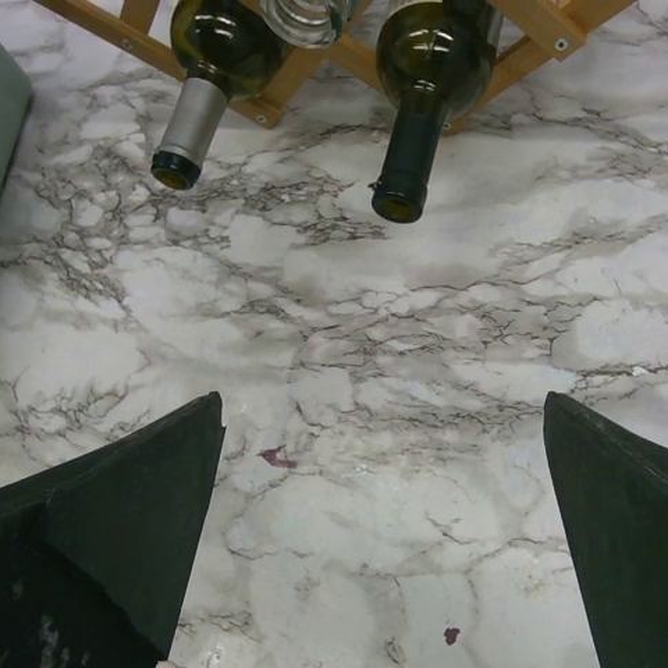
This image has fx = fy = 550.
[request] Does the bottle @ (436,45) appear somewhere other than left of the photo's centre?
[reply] yes
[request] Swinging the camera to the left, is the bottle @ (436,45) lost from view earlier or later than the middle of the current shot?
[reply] earlier
